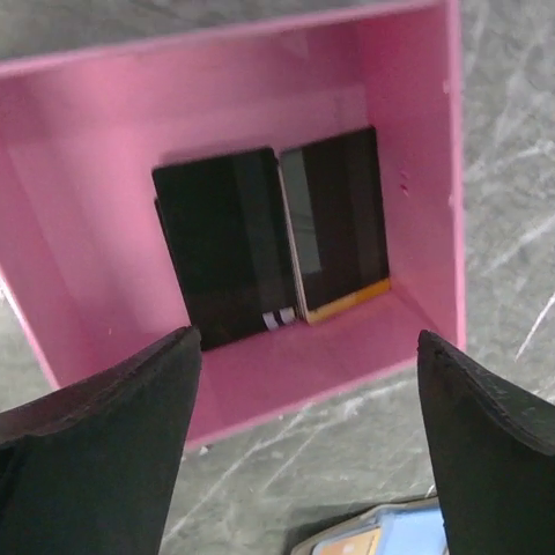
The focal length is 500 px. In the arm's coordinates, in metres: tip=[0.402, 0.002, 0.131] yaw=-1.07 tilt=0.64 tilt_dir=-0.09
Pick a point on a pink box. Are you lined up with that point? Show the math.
Pink box: at (52, 130)
Going straight down, the gripper lands at: (233, 245)
Error right in the image: about -0.069 m
Error up in the image: about 0.053 m
Image right, in the arm's axes = (cos(yaw), sin(yaw)) = (cos(-1.07), sin(-1.07)) = (0.480, -0.877)
Image up, in the arm's axes = (-sin(yaw), cos(yaw)) = (0.877, 0.480)
Move = error right * image right + error up * image up = -0.069 * (0.480, -0.877) + 0.053 * (0.877, 0.480) = (0.013, 0.086) m
New position = tip + move = (0.402, 0.002) + (0.013, 0.086) = (0.415, 0.088) m
Length of the move = sqrt(0.013^2 + 0.086^2) = 0.087 m
Lined up (within 0.02 m)? 0.087 >= 0.02, so no
